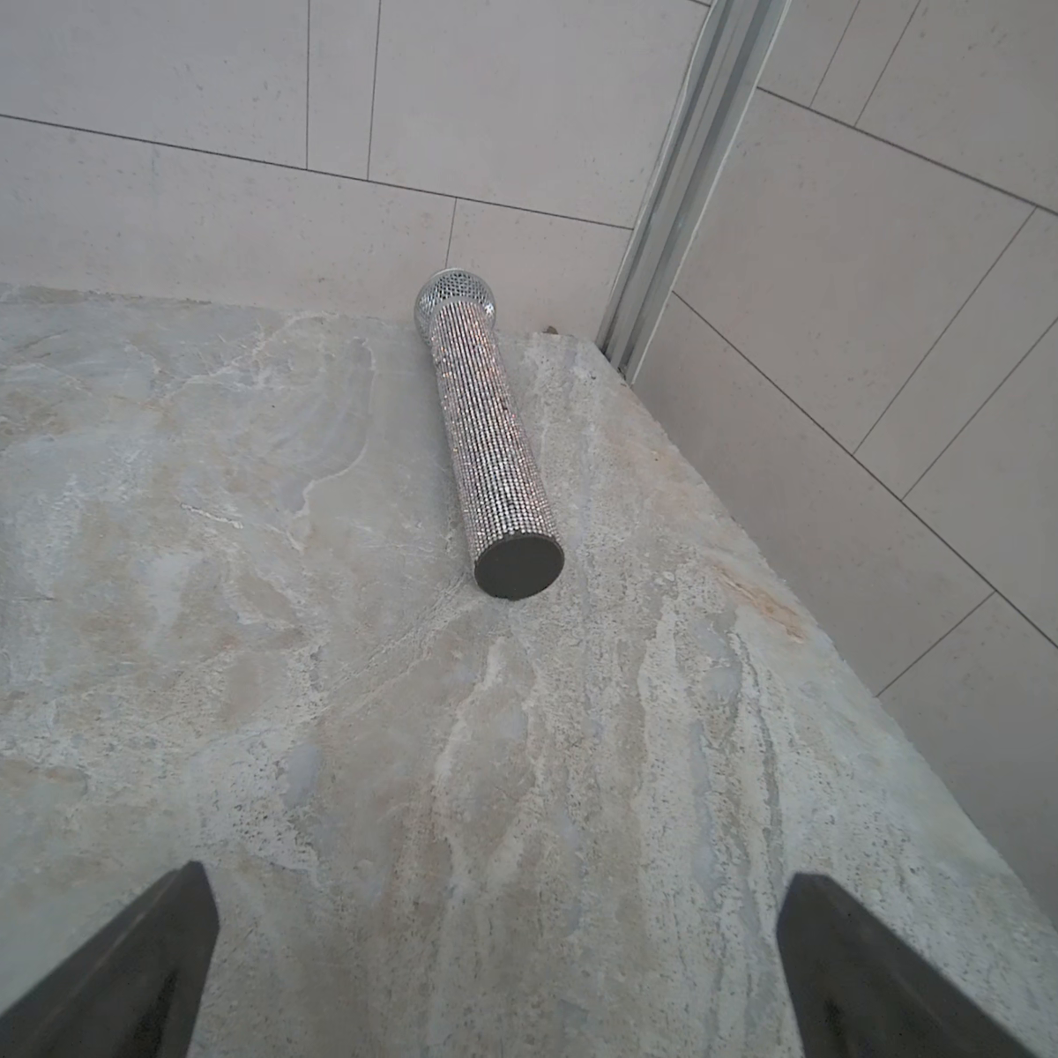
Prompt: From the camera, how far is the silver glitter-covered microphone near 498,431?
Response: 274 millimetres.

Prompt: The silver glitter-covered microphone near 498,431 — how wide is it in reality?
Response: 37 millimetres.

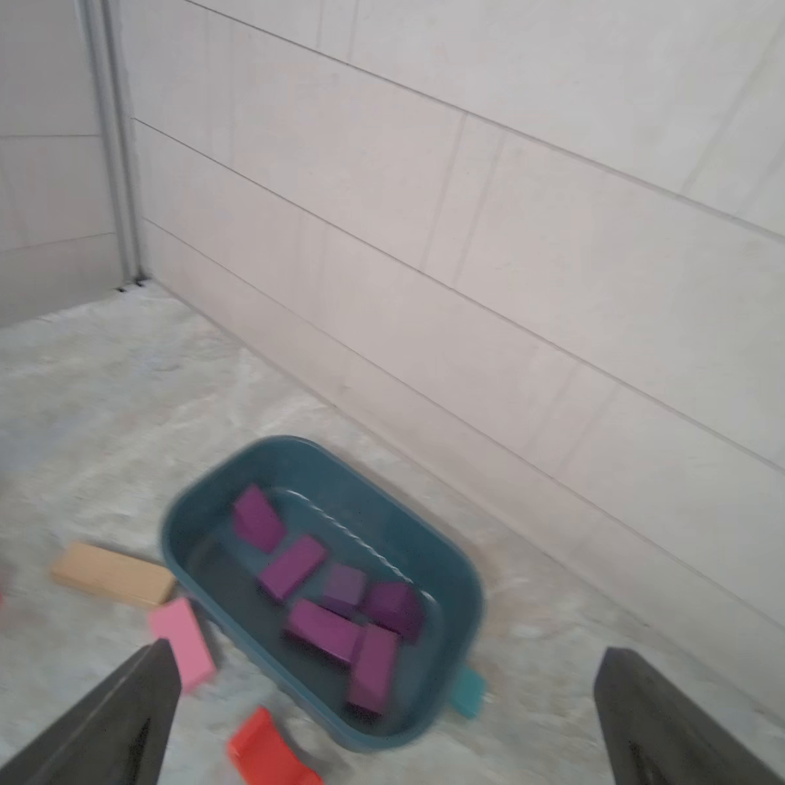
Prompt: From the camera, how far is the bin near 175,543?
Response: 366 millimetres.

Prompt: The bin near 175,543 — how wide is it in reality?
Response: 176 millimetres.

